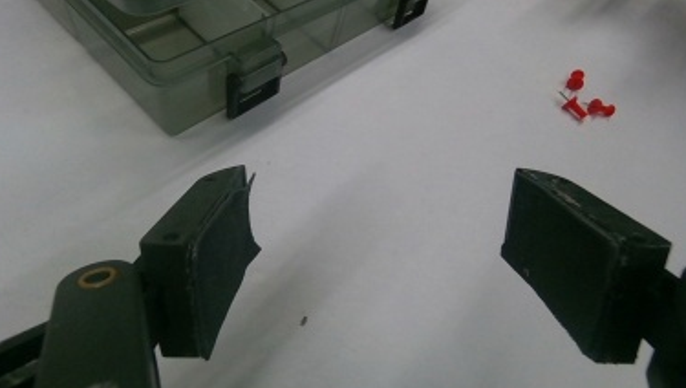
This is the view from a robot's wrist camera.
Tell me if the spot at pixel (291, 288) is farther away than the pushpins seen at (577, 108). no
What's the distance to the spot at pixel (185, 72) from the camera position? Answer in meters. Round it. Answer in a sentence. From the lens, the spot at pixel (185, 72) is about 0.14 meters away.
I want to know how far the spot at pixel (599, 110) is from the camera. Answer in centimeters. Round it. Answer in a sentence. The spot at pixel (599, 110) lies at roughly 23 centimeters from the camera.
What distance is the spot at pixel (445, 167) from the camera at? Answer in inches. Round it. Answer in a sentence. The spot at pixel (445, 167) has a depth from the camera of 7 inches.
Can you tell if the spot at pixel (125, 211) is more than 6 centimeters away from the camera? yes
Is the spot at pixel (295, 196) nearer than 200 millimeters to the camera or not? yes
